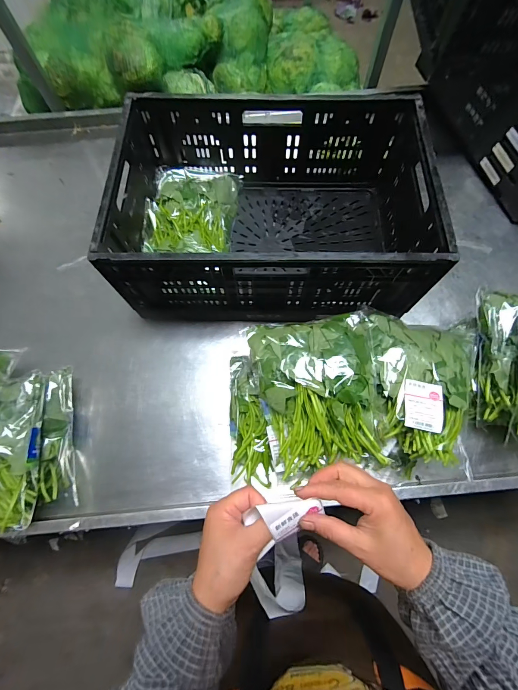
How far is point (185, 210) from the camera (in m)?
0.702
